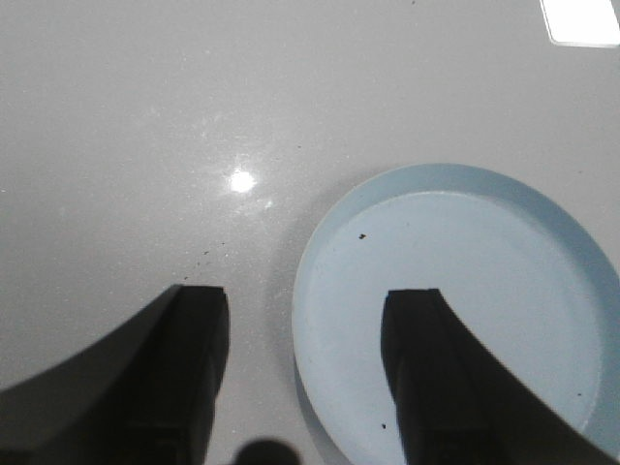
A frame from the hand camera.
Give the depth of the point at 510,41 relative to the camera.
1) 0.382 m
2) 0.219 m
1
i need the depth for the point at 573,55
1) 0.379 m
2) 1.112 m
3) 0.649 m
1
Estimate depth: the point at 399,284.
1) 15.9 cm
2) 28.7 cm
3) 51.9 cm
2
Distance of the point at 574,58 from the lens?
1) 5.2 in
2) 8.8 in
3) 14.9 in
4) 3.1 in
3
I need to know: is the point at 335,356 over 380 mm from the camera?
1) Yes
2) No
2
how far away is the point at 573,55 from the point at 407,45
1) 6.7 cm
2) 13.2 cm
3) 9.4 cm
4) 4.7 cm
2
